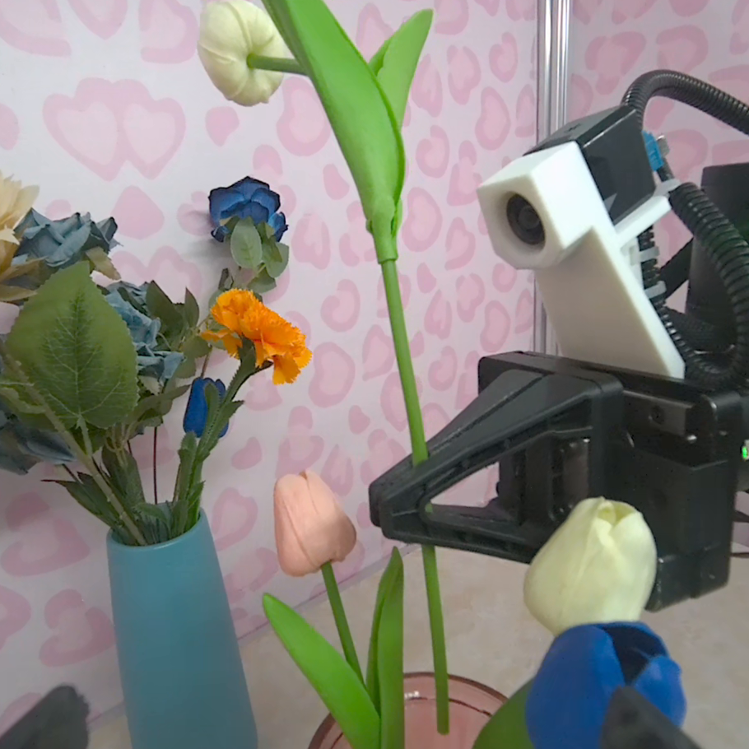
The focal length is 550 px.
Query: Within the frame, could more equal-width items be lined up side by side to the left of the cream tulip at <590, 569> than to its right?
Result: Yes
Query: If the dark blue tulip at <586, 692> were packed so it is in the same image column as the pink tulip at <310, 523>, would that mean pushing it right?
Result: No
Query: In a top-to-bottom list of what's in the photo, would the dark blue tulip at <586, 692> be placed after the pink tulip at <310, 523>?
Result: Yes
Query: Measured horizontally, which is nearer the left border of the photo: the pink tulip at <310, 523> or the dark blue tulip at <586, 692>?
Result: The pink tulip
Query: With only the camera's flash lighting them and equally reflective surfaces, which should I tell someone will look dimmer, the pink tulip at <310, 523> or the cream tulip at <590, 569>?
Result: The pink tulip
